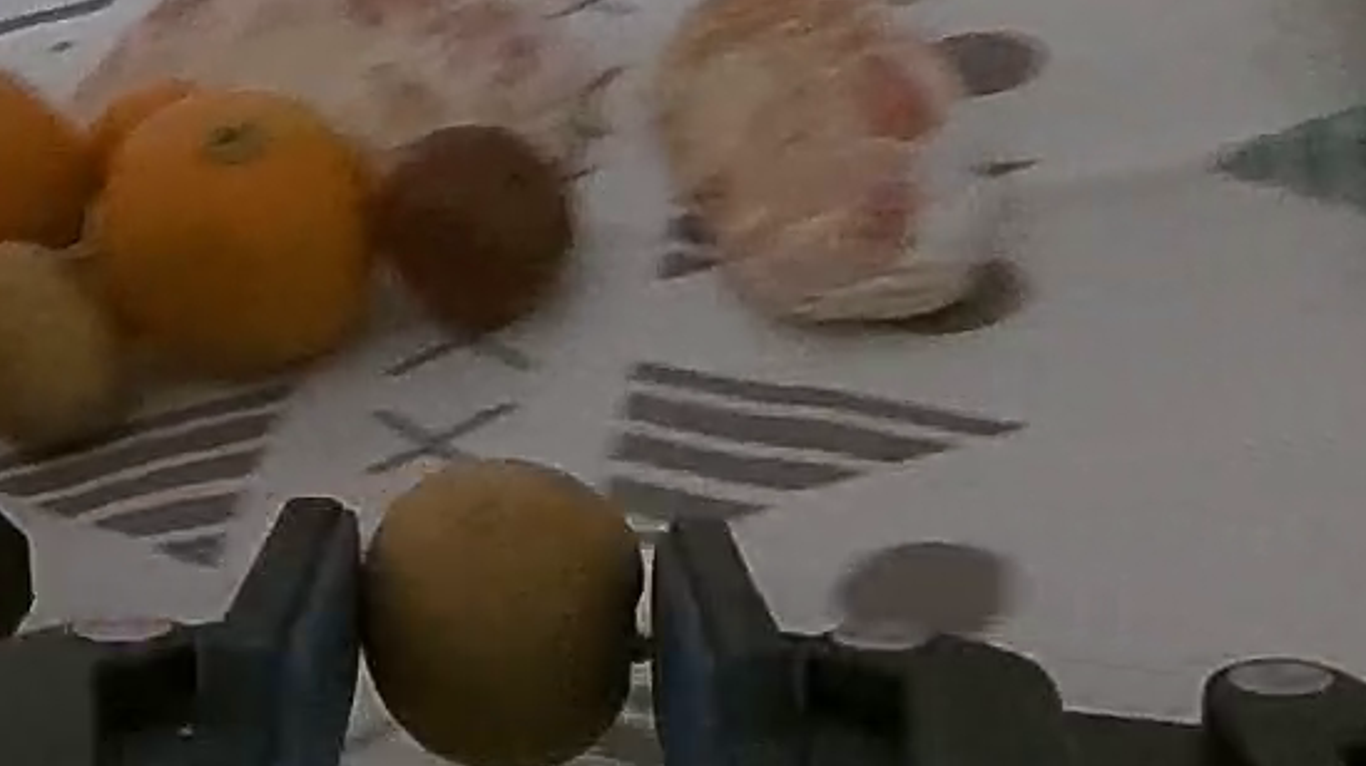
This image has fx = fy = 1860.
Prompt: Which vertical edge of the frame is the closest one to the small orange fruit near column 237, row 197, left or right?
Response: left

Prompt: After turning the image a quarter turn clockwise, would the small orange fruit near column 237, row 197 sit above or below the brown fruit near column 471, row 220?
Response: above

